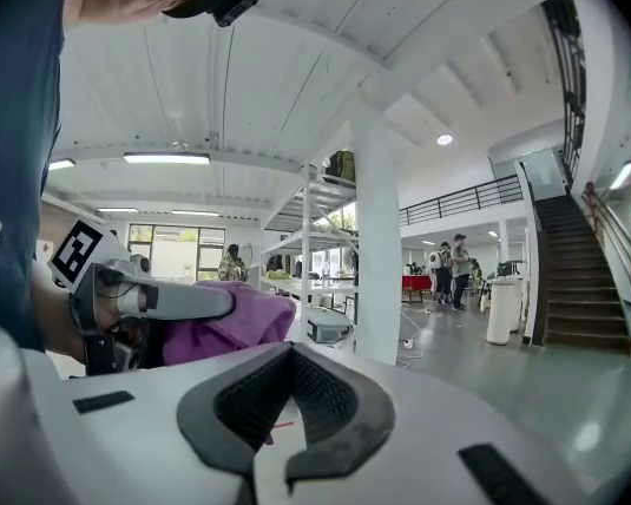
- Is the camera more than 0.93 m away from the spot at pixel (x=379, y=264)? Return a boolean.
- True
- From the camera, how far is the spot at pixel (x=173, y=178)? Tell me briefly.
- Estimated at 2.75 m.
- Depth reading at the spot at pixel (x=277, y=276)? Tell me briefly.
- Around 2.43 m.
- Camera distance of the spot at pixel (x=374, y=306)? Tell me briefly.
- The camera is 1.20 m from the spot at pixel (x=374, y=306).
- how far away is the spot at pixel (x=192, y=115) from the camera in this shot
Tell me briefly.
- The depth is 1.46 m.
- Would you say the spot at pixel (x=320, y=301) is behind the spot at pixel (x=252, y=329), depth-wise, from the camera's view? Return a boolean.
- True
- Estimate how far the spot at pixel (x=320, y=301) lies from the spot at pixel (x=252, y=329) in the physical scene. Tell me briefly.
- Around 3.78 m, point to point.
